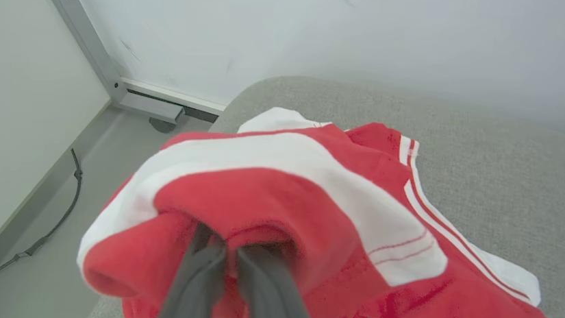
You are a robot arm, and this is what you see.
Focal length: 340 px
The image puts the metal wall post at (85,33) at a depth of 58.3 centimetres.
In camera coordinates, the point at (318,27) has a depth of 48.7 centimetres.
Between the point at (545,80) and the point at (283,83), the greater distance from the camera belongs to the point at (545,80).
